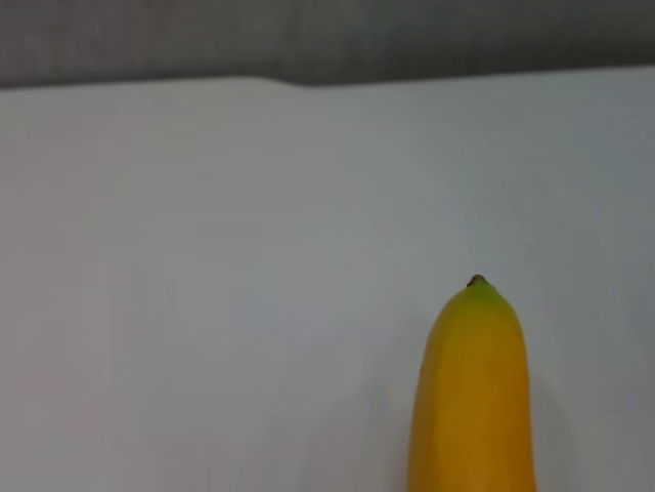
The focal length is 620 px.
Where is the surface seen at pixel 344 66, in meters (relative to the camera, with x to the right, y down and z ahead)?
(0.019, -0.148, 0.507)

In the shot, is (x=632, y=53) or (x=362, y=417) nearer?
(x=362, y=417)

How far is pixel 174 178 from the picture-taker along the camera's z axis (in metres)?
0.371

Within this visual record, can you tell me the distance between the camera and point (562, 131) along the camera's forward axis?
1.394ft

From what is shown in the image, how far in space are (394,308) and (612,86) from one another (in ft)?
0.954

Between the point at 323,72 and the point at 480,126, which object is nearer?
the point at 480,126

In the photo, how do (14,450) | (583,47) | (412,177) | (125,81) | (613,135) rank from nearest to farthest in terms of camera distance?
(14,450) < (412,177) < (613,135) < (125,81) < (583,47)

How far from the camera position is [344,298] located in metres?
0.311

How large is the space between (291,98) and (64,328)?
226 millimetres

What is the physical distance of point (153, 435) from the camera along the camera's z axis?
256 mm

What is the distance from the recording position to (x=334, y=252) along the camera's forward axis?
333 mm

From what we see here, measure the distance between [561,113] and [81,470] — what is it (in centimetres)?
37.4

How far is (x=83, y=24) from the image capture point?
0.435 m

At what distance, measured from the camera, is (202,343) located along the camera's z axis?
28.8 centimetres

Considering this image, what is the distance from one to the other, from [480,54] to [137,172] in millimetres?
316

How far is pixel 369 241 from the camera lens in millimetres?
341

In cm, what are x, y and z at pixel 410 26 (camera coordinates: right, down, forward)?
(7.2, -17.7, 49.9)

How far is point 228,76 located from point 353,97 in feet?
0.350

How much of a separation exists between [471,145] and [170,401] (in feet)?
0.829

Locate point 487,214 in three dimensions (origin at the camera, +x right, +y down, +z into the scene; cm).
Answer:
(9.6, -2.0, 36.0)

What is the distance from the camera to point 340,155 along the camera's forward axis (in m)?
0.394

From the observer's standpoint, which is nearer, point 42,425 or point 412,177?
point 42,425

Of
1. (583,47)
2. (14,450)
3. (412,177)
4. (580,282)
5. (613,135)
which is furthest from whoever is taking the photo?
(583,47)
